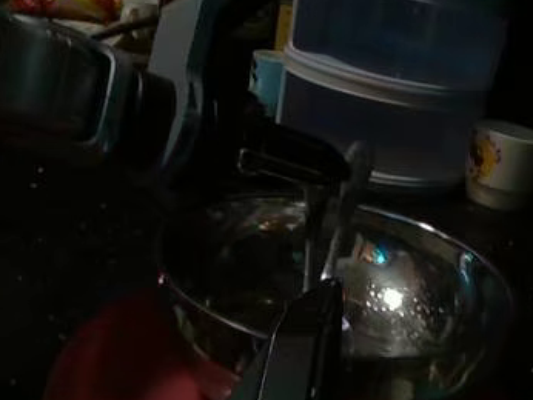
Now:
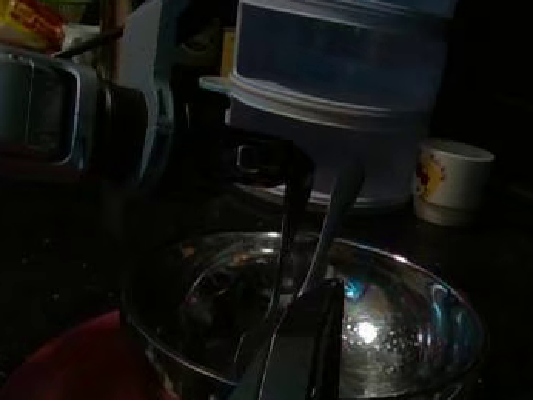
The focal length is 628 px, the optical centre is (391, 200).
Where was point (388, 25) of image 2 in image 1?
[449, 0]
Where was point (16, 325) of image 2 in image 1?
[73, 289]
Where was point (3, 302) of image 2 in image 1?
[61, 266]
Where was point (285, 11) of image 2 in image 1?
out of view
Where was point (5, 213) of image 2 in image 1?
[64, 178]
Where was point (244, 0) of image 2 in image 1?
out of view
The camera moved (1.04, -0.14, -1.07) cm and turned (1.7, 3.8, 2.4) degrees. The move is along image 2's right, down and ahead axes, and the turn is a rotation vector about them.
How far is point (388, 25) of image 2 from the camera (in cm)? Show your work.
In image 1: (449, 0)
Lens distortion: small
With the camera's turn undone = (449, 0) rotated by (-1.7, -3.8, -2.4) degrees = (399, 20)
Disparity in x = 399 - 388 = 11 px
Pixels from centre = 399 - 391 = 8 px
Depth = (focal length * move right - pixels from centre * move ahead) / disparity = (628 * 1.04 - 8 * (-1.07)) / 11 = (653.12 - (-8.56)) / 11 = 661.68 / 11 = 60.2 cm
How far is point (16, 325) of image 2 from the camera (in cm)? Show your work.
In image 1: (73, 289)
Lens distortion: small
With the camera's turn undone = (73, 289) rotated by (-1.7, -3.8, -2.4) degrees = (22, 326)
Disparity in x = 22 - 16 = 6 px, too small to triangulate
Estimated depth ~ 36.6 cm
